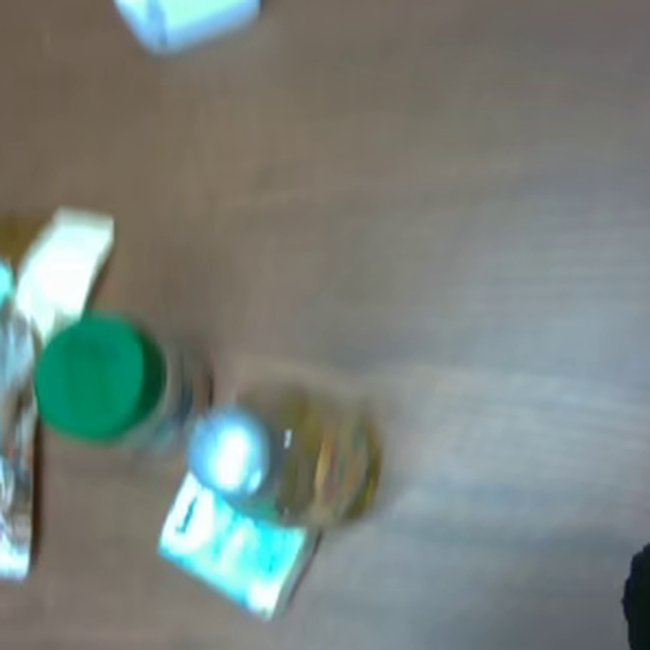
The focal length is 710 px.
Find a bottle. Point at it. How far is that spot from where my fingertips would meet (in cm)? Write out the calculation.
Where the fingertips would meet: pixel (287, 574), depth ~ 9.5 cm
Bottle: pixel (123, 390), depth ~ 35.0 cm
Forward = object depth - fingertip depth = 35.0 - 9.5 = 25.5 cm
Right of the fingertips ~ -8.1 cm
Down from the fingertips ~ 0.3 cm
Distance = sqrt(forward**2 + right**2 + down**2) = sqrt(25.5**2 + (-8.1)**2 + 0.3**2) = 26.8 cm
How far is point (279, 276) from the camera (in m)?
0.428
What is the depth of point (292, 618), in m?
0.381
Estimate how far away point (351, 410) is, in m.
0.395
